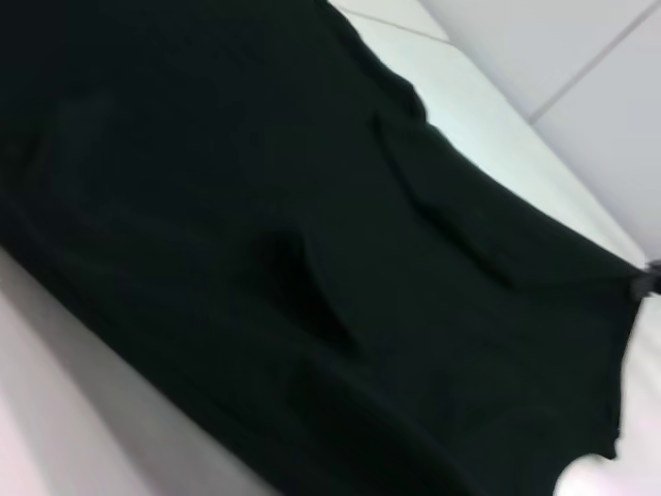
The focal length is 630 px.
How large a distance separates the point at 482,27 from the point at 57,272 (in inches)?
31.73

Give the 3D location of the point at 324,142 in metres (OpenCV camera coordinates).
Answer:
(0.001, -0.077, 0.445)

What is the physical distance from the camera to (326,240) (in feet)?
1.216

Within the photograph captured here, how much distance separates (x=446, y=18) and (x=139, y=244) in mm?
780

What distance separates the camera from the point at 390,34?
0.752 meters

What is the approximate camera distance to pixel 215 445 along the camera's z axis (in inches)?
9.45

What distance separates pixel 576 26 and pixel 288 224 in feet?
2.142

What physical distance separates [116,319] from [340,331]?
0.120 meters

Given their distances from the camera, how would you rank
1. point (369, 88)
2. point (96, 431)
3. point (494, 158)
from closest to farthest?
1. point (96, 431)
2. point (369, 88)
3. point (494, 158)

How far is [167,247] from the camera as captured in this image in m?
0.285

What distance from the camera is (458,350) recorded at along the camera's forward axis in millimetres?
380

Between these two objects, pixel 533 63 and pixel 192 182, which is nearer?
pixel 192 182

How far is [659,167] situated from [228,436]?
0.757 m

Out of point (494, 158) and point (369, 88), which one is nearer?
point (369, 88)

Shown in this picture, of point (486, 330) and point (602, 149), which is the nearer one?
point (486, 330)

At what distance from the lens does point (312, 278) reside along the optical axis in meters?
0.331

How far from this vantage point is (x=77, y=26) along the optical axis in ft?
1.159

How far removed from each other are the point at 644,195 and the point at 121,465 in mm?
798

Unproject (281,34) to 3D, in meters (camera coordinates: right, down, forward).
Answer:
(-0.033, -0.173, 0.504)

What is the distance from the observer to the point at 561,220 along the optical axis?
2.291 feet

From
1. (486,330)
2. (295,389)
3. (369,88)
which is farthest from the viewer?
(369,88)

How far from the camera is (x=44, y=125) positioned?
28.8cm

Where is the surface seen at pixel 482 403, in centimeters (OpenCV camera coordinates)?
(9.1, 8.7, 36.1)
